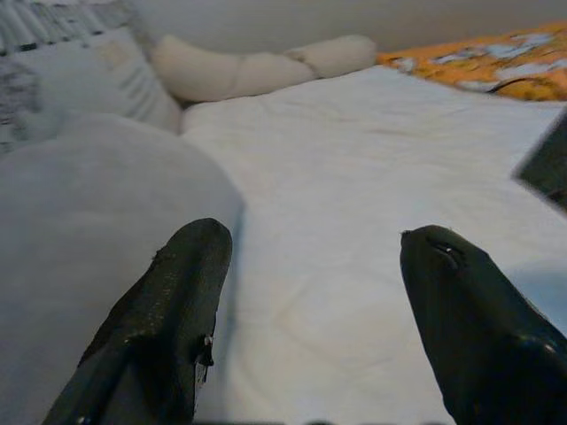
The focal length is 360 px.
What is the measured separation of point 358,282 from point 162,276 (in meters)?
0.309

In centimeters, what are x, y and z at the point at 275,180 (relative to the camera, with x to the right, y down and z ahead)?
(-1.9, -5.5, 58.5)

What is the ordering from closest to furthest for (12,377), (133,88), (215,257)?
(215,257)
(12,377)
(133,88)

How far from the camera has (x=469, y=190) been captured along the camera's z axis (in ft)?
1.595

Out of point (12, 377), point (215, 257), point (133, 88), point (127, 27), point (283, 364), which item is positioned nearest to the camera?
point (215, 257)

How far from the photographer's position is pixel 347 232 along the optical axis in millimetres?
434

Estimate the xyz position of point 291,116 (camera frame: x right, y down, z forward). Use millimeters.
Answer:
(11, -239, 876)

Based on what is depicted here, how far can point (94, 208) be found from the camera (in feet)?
0.841

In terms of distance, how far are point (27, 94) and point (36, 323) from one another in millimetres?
342

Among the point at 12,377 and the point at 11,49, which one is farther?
the point at 11,49

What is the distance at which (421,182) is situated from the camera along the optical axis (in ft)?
1.712

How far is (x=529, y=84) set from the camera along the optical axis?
77.1 centimetres

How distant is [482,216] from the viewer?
17.05 inches

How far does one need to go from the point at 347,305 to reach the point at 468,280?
27.7 cm

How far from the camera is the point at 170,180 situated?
1.133ft

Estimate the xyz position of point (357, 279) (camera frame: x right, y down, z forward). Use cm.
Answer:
(7.2, 6.7, 36.3)

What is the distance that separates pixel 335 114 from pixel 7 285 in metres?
0.760

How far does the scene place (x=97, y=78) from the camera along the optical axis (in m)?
0.569

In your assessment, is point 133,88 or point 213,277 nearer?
point 213,277

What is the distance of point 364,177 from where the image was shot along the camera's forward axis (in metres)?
0.557

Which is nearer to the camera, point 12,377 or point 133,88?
point 12,377

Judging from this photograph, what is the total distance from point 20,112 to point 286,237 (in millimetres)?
332

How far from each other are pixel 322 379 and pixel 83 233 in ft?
0.667
